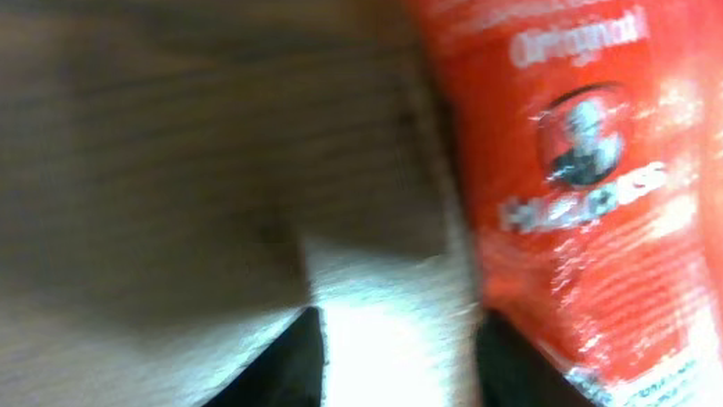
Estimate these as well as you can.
### left or right to line up w/ the red snack packet seen at x=633, y=49? Answer in JSON.
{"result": "right"}

### fingertips to the red snack packet seen at x=633, y=49, forward component along the approach axis only (inches)? Answer in JSON.
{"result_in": 0.5}

### up/down in my cam frame to face the red snack packet seen at x=633, y=49
Answer in JSON.
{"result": "up"}

